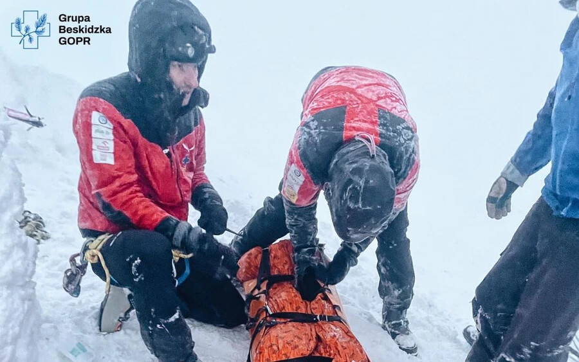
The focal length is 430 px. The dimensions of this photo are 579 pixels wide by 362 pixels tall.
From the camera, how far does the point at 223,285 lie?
272cm

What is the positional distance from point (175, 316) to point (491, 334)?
1.77 m

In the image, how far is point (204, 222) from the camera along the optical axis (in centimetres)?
275

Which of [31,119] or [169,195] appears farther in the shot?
[31,119]

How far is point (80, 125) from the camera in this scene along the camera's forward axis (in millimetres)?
2104

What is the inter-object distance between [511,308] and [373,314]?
1196 millimetres

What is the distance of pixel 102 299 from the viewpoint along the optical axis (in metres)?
2.64

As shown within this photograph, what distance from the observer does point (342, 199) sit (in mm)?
1951

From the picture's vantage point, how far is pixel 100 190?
2.12 metres

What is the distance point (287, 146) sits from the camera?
19.6 meters

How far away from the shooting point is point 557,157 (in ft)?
6.57

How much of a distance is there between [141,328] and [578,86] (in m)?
2.36

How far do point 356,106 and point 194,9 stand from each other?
1.00 meters

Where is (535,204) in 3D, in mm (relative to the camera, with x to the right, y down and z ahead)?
(1325, 128, 2303)

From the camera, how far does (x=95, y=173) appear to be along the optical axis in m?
2.12

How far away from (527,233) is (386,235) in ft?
2.90

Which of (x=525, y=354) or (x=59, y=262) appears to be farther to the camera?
(x=59, y=262)

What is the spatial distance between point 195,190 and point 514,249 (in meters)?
1.96

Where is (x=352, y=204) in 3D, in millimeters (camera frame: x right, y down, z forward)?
(286, 104, 1929)

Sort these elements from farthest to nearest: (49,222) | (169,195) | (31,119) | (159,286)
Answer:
(31,119), (49,222), (169,195), (159,286)

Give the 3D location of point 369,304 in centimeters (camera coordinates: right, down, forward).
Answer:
(65, 100, 347)

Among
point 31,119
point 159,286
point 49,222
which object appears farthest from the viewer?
point 31,119

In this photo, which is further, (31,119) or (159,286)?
(31,119)
